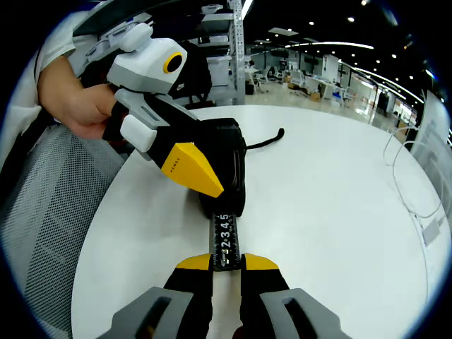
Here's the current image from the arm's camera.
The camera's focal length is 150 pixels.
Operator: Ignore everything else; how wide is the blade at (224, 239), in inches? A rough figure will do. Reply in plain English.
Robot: Approximately 1 inch.
